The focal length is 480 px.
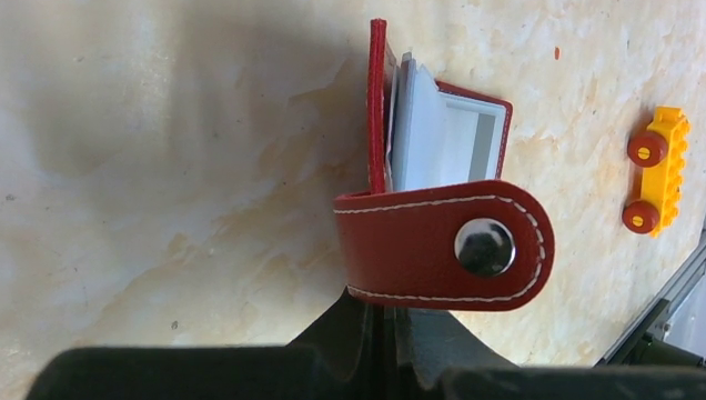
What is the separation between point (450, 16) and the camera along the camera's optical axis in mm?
197

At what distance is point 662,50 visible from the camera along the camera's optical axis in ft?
1.217

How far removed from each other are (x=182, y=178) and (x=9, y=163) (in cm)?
4.0

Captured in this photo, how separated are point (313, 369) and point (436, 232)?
0.166 ft

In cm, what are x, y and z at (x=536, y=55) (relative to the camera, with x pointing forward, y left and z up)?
(24.8, -9.8, 7.7)

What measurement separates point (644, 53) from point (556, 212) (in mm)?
151

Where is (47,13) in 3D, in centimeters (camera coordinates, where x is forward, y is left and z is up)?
(11.2, 6.8, 4.1)

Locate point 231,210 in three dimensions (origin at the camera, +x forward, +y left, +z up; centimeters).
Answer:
(15.4, 3.8, -0.3)

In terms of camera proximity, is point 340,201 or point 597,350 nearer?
point 340,201

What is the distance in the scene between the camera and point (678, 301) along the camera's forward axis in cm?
61.9

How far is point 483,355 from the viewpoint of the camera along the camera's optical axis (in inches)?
3.19

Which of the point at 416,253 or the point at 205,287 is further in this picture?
the point at 205,287

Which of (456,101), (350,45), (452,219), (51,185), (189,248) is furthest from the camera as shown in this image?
(456,101)

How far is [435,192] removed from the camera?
0.081 meters

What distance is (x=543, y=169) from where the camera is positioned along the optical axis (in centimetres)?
28.3

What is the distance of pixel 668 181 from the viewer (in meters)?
0.373

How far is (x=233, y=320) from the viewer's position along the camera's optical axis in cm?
16.4

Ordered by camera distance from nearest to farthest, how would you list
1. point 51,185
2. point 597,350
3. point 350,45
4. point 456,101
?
1. point 51,185
2. point 350,45
3. point 456,101
4. point 597,350

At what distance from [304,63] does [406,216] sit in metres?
0.091

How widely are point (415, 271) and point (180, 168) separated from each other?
0.277 ft

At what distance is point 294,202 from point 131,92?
6.2cm

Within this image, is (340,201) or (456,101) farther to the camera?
(456,101)

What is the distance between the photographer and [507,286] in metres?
0.076
